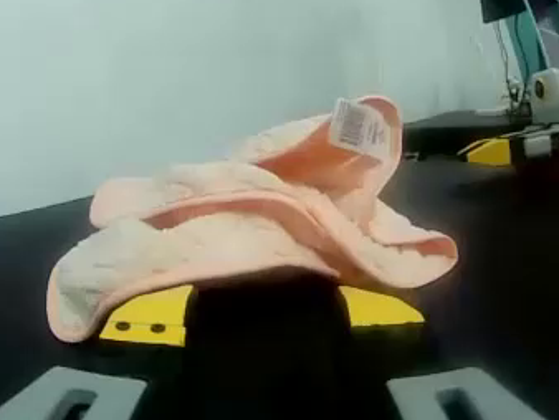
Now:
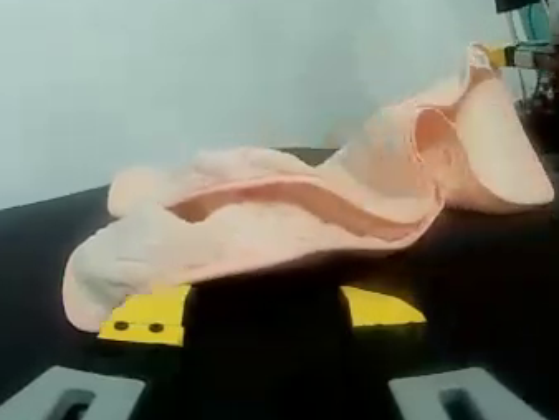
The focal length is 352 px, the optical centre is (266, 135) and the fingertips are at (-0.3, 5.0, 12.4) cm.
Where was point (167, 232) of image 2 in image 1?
[148, 245]
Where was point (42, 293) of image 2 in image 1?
[28, 301]
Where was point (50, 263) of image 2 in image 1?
[35, 272]
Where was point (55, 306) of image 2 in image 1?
[39, 314]
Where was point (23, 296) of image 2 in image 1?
[12, 303]
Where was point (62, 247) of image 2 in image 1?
[46, 257]
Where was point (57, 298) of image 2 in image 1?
[41, 307]
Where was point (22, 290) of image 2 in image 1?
[10, 296]
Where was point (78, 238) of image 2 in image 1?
[62, 249]
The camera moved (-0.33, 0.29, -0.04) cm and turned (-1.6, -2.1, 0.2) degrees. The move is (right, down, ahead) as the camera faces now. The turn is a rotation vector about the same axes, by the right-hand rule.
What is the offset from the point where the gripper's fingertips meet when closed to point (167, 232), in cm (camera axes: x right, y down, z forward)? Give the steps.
In image 1: (148, 245)
Lens distortion: too large to triangulate
Depth by eye ~ 15.9 cm
Right of the camera ~ -4.7 cm
Down from the camera ~ 4.6 cm
From the fingertips = (right, down, depth) - fingertips = (-4.7, 4.6, 15.9) - (-0.3, 5.0, 12.4) = (-4.4, -0.4, 3.5) cm
Between the fingers? no
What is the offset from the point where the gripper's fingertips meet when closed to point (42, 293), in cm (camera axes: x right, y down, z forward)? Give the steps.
In image 1: (28, 301)
Lens distortion: too large to triangulate
Depth by eye ~ 18.3 cm
Right of the camera ~ -15.1 cm
Down from the camera ~ 10.6 cm
From the fingertips = (right, down, depth) - fingertips = (-15.1, 10.6, 18.3) - (-0.3, 5.0, 12.4) = (-14.8, 5.6, 5.9) cm
Between the fingers? no
